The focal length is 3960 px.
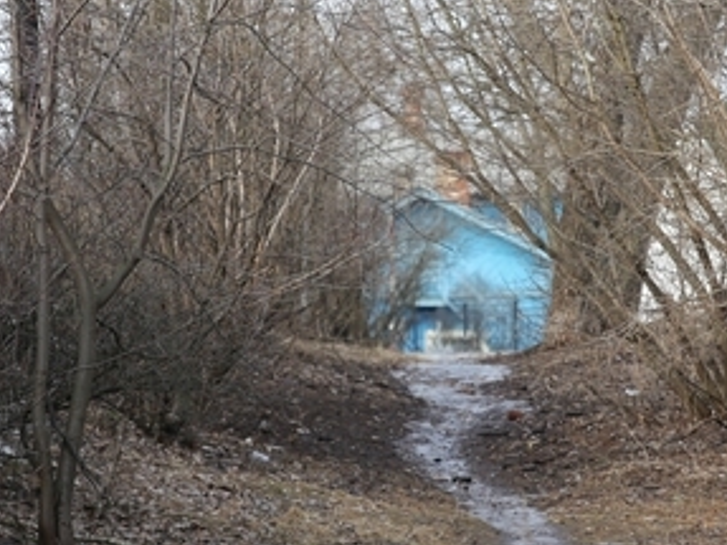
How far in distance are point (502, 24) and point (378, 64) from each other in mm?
2525

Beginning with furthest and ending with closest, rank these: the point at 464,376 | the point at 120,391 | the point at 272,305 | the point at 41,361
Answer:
the point at 464,376 > the point at 272,305 > the point at 120,391 > the point at 41,361

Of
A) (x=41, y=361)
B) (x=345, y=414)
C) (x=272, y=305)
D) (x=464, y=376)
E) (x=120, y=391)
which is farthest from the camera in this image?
(x=464, y=376)

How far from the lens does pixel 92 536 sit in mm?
27648

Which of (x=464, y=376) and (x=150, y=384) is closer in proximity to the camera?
(x=150, y=384)

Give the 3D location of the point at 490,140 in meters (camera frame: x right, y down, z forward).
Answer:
(1.35, -1.40, 42.23)

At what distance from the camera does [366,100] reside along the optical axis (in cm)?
3784

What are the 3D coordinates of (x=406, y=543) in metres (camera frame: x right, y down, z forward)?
(0.33, 2.05, 29.91)

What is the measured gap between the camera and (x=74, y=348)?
28.7 meters

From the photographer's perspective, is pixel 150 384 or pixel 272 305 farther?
pixel 272 305

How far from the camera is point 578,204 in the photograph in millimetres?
40486

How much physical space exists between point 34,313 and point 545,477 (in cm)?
1474

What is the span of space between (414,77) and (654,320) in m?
3.64

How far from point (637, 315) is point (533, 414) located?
8.37 m

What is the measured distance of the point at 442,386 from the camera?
5638 centimetres

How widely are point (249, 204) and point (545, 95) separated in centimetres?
375

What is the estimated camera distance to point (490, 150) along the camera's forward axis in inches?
1655

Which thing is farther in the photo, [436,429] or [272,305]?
[436,429]

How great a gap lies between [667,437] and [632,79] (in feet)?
23.4

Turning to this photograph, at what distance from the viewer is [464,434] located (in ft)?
155

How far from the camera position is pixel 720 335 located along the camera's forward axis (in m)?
40.0

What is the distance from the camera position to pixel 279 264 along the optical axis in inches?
1566

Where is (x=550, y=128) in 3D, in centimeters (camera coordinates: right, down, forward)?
(183, -141, 3869)
